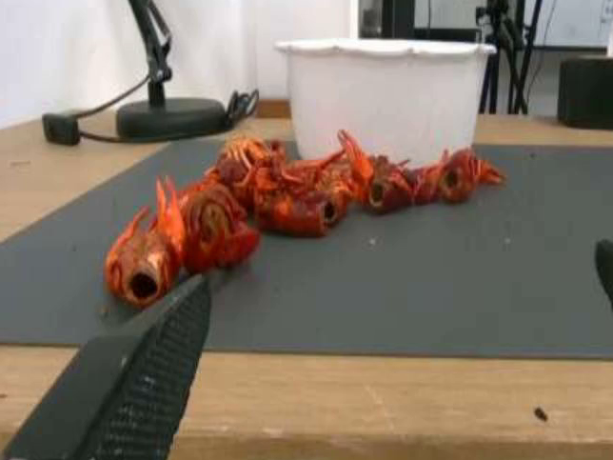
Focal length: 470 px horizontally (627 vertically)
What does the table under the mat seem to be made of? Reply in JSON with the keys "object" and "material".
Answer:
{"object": "table", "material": "wood"}
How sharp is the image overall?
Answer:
Slightly soft and low resolution
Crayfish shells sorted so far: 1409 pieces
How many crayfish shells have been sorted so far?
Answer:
So far, 1409 pieces have been sorted.
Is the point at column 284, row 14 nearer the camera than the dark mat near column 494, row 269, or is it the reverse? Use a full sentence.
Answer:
The nearer one is the dark mat near column 494, row 269.
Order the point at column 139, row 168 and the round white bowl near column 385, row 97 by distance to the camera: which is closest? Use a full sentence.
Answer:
The closer one is the round white bowl near column 385, row 97.
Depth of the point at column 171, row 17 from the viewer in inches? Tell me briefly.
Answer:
Roughly 30.8 inches from the viewpoint.
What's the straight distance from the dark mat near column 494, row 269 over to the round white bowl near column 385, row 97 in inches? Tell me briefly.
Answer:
Just about 6.6 inches.
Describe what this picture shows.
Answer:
Several red crayfish pieces lie on a dark grey mat on a wooden table, with a white tub and a black lamp base behind them and dark gripper fingers at the edges.
